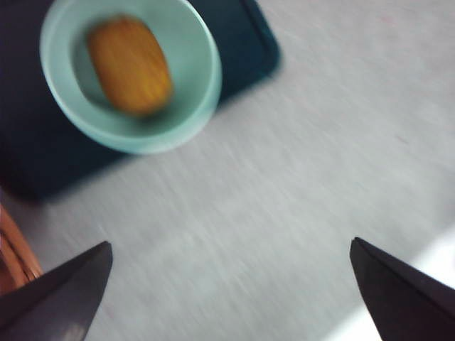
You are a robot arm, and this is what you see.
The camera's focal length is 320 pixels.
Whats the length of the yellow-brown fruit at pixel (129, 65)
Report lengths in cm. Roughly 7.9 cm.
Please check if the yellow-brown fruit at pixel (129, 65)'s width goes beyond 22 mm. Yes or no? yes
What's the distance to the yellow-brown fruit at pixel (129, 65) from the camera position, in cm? I'd say 25.0 cm.
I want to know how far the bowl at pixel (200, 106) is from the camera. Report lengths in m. I'd say 0.261 m.
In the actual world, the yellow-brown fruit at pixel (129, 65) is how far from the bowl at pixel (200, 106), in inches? Looks like 2.4 in.
